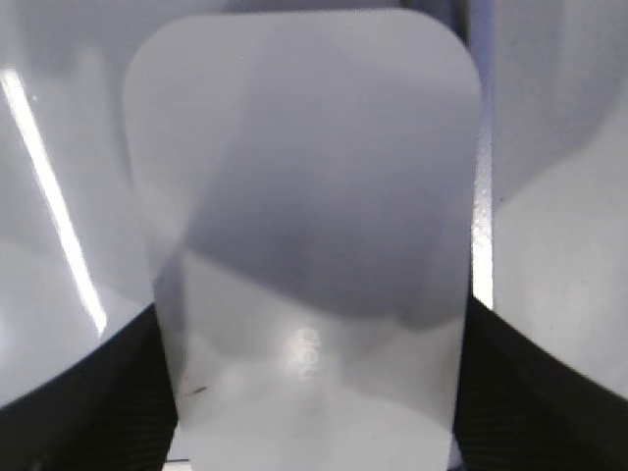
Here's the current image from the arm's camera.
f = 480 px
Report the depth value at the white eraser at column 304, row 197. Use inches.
3.4 in
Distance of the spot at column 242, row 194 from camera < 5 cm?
No
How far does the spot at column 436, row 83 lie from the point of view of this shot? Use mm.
82 mm
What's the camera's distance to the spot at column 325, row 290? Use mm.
94 mm
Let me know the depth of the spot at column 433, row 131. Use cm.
8.4 cm
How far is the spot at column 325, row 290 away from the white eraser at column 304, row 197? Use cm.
1.9 cm
